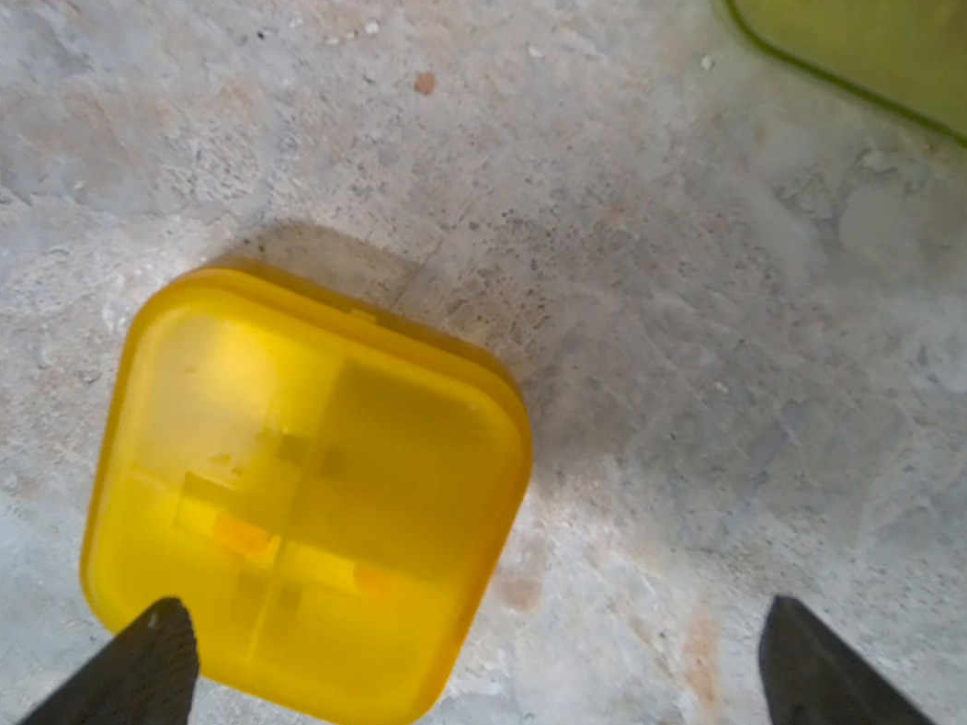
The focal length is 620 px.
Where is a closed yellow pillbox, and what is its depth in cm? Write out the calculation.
Location: (305, 497)
Edge pixels: (108, 422), (493, 571)
Size in pixels = √((493 - 108)² + (571 - 422)²) = 413 px
Real size ≈ 7.1 cm
Distance from the camera = focal length · real size / size in pixels = 620 · 7.1 / 413 = 10.7 cm
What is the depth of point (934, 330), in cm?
11.2
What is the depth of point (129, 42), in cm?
11.0
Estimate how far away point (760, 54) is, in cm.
10.3
